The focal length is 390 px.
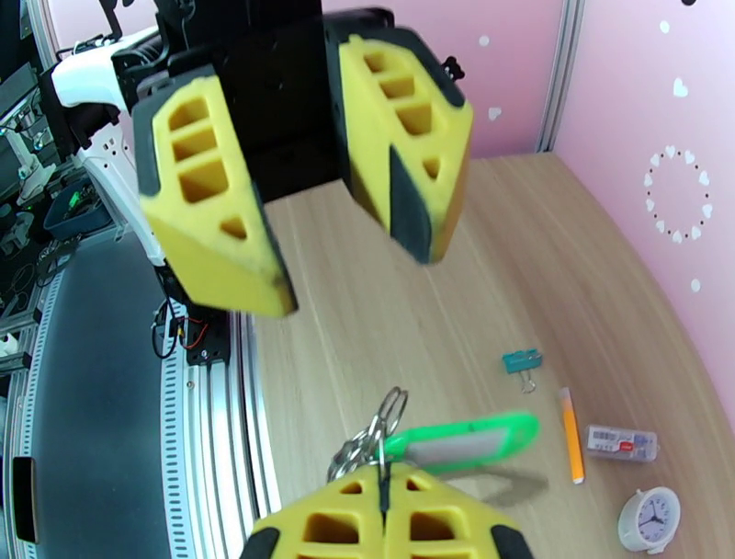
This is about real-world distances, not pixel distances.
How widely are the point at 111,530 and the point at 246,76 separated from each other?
0.577 meters

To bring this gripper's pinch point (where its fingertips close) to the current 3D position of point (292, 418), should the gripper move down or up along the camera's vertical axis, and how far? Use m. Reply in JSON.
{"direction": "down", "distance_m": 0.115}

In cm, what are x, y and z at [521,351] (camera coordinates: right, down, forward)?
(19.6, 8.6, 50.9)

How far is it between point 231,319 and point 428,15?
2.144ft

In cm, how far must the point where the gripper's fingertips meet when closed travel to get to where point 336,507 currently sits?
2.4

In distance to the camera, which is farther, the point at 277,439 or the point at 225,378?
the point at 225,378

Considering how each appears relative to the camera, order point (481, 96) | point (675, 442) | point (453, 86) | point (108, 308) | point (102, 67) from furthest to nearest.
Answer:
1. point (481, 96)
2. point (108, 308)
3. point (675, 442)
4. point (102, 67)
5. point (453, 86)

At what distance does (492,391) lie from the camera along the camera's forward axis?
48.2 cm

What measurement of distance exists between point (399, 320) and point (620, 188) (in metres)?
0.552

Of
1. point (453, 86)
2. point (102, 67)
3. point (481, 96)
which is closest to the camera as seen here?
point (453, 86)

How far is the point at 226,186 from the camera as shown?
0.078 metres

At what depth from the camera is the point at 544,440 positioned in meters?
0.434

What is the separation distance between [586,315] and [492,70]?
1.800 feet

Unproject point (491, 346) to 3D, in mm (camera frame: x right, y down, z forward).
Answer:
(154, 79, 523)

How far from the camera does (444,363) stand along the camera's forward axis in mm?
509

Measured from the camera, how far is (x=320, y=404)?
47.7cm

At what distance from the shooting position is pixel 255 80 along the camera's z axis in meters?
0.104

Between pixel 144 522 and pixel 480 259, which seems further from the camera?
pixel 480 259

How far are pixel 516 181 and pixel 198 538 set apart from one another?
839 mm

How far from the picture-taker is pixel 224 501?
394 mm

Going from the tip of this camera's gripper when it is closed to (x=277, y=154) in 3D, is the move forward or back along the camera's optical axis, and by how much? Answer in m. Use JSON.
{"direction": "forward", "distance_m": 0.037}

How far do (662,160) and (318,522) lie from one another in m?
0.762

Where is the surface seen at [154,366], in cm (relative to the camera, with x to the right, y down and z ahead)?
(-34.5, 11.7, 50.6)

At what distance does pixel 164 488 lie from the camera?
395 millimetres

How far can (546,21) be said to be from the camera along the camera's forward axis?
2.053 feet

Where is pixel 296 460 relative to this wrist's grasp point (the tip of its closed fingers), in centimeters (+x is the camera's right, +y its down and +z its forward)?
(-10.5, 15.8, 34.0)

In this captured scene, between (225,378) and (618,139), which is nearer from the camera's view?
(225,378)
